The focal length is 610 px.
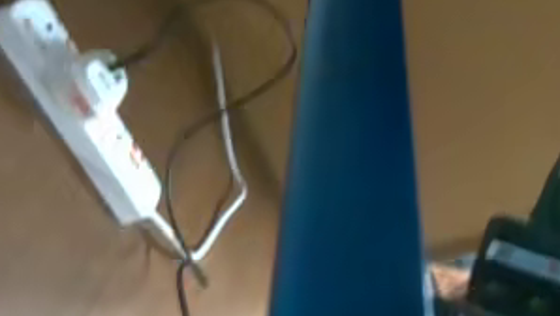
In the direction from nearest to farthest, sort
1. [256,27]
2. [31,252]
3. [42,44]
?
[31,252], [42,44], [256,27]

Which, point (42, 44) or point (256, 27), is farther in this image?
point (256, 27)

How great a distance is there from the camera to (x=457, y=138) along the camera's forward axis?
0.92m

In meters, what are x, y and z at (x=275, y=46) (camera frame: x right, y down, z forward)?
(-0.003, -0.164, 0.914)

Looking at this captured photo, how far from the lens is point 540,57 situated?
0.84 meters

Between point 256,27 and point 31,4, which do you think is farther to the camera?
point 256,27

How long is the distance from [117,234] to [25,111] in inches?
5.15

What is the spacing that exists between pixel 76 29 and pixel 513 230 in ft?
1.67

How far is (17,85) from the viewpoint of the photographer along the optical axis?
51.9cm

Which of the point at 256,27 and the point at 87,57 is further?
the point at 256,27

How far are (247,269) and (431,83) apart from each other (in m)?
0.38

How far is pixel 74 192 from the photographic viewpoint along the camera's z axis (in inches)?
21.18

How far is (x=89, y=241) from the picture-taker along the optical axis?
533 millimetres

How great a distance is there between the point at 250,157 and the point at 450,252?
0.38m

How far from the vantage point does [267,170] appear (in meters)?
0.98

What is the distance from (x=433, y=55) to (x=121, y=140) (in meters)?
0.48

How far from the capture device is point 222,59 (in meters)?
0.94

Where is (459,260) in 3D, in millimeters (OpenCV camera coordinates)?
(310, 176, 1016)

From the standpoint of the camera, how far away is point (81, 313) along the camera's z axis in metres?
0.49

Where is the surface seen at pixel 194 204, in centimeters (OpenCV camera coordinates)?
(-9.5, 5.4, 72.4)

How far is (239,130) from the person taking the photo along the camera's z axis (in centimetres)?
92.7

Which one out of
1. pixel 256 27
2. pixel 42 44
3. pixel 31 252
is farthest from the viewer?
pixel 256 27

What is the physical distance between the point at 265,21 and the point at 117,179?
42.1 centimetres
